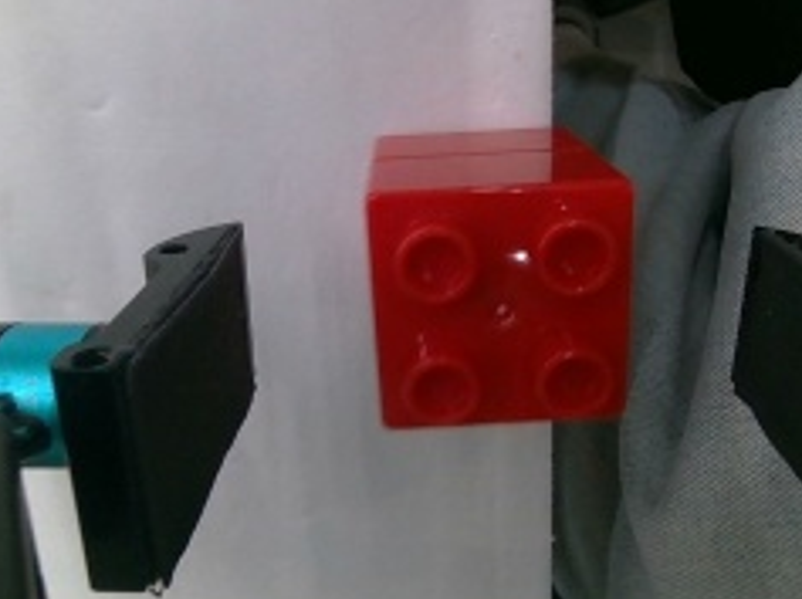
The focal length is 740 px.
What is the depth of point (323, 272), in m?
0.131
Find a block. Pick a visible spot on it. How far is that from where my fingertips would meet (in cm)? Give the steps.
Where the fingertips would meet: at (485, 286), depth: about 11.4 cm
Block: at (499, 208), depth: about 8.6 cm
Forward = object depth - fingertip depth = 8.6 - 11.4 = -2.8 cm
Right of the fingertips: about -0.1 cm
Down from the fingertips: about -1.1 cm
Total distance = sqrt(forward^2 + right^2 + down^2) = sqrt((-2.8)^2 + (-0.1)^2 + (-1.1)^2) = 3.0 cm
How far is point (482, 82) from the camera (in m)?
0.122
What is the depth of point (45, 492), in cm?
13.6
